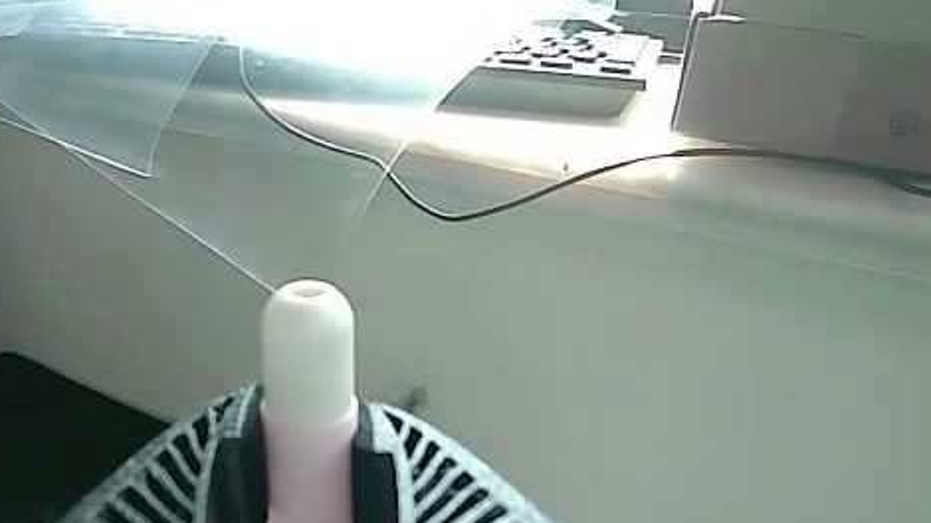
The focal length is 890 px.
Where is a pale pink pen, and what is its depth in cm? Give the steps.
Position in the image: (313, 520)
Endpoints: (268, 517), (351, 517)
Span in pixels = 351 - 268 = 83 px
True span ≈ 1.3 cm
Depth = focal length × true span / span in pixels = 890 × 1.3 / 83 = 13.9 cm
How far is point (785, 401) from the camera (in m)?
0.416
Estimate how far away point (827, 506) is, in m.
0.427
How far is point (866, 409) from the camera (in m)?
0.396
